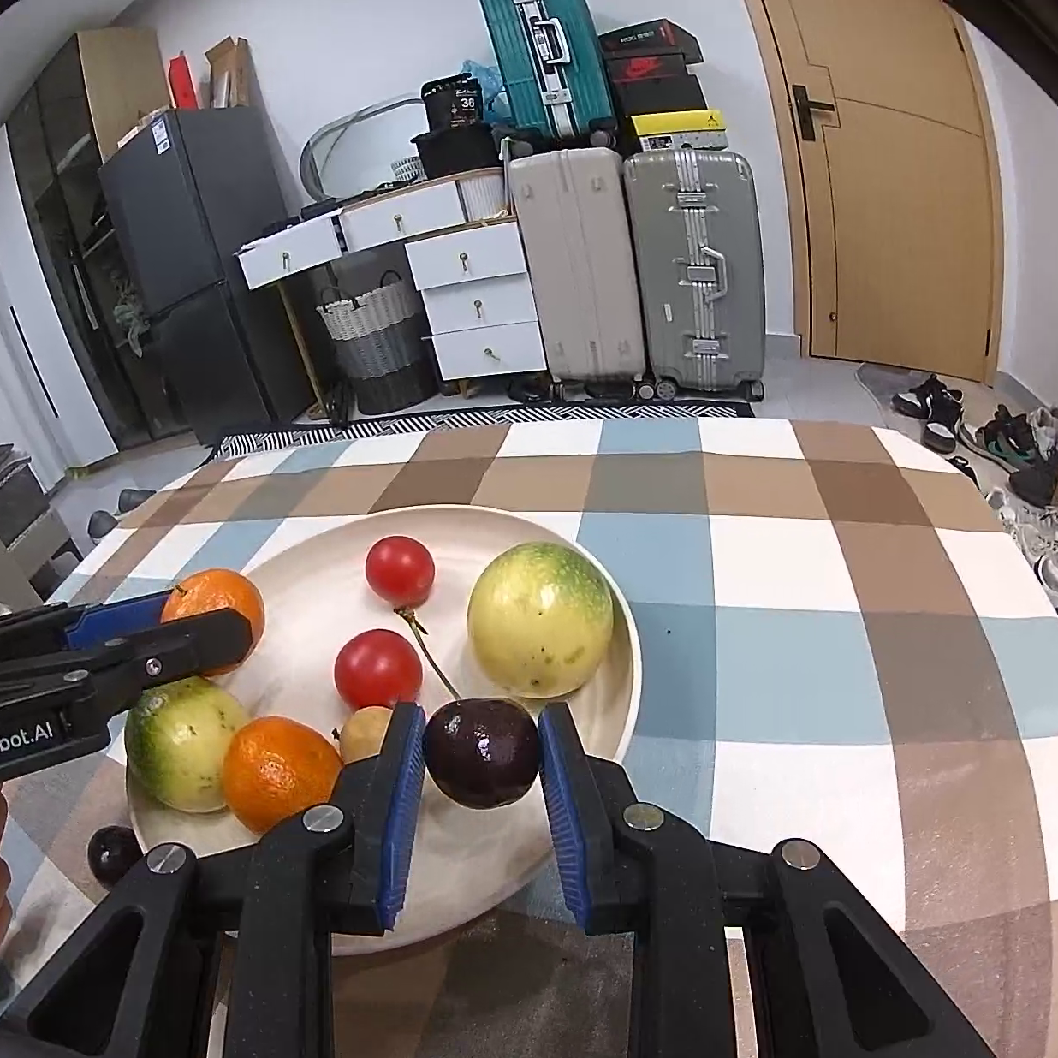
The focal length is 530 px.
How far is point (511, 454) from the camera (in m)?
0.357
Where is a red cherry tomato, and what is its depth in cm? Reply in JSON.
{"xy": [401, 568], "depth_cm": 23.7}
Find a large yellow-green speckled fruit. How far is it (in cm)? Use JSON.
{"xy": [540, 617], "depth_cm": 16.4}
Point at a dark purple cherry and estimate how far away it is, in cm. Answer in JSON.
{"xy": [482, 754], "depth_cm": 11.4}
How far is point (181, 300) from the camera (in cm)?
164.0
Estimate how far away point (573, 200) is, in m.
1.240
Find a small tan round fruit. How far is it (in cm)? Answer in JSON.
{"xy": [366, 731], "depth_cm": 16.7}
